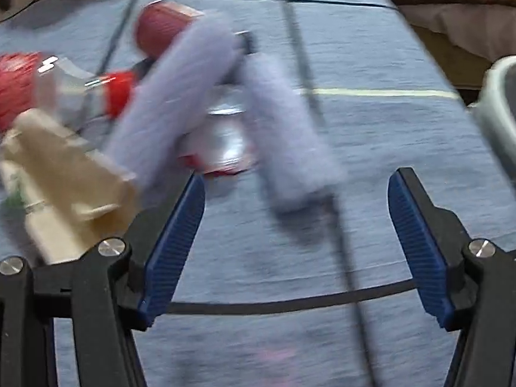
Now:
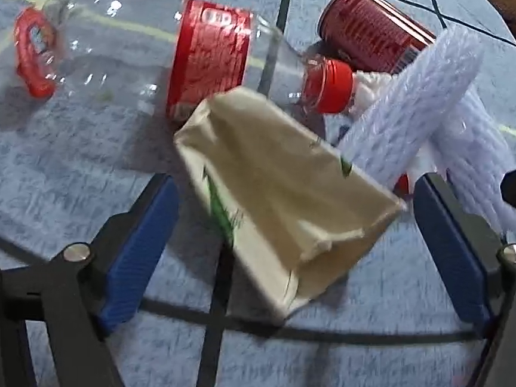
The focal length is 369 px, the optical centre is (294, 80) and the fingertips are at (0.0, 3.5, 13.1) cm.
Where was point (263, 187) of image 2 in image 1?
[58, 181]
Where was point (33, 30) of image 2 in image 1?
out of view
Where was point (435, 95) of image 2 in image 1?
[181, 79]
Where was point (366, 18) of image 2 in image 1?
[159, 28]
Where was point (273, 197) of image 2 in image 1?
[64, 188]
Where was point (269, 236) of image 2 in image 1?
[68, 218]
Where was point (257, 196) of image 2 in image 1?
[56, 189]
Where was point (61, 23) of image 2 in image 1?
out of view
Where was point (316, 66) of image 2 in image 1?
[104, 82]
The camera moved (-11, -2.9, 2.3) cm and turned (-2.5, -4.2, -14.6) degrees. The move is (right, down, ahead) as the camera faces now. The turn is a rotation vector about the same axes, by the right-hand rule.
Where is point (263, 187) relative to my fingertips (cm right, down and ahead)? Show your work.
Same point in image 1: (58, 181)
Lens distortion: too large to triangulate
Depth by eye ≈ 14.2 cm
Right of the camera ≈ -1.2 cm
Down from the camera ≈ 4.3 cm
From the fingertips = (right, down, depth) - fingertips = (-1.2, 4.3, 14.2) - (0.0, 3.5, 13.1) = (-1.2, 0.8, 1.1) cm
Between the fingers? maybe
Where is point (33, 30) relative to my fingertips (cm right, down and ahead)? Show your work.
Same point in image 1: out of view, so can't triangulate
Depth by eye ≈ 14.5 cm
Right of the camera ≈ -12.7 cm
Down from the camera ≈ -2.4 cm
From the fingertips = (right, down, depth) - fingertips = (-12.7, -2.4, 14.5) - (0.0, 3.5, 13.1) = (-12.7, -5.9, 1.4) cm
Between the fingers? no
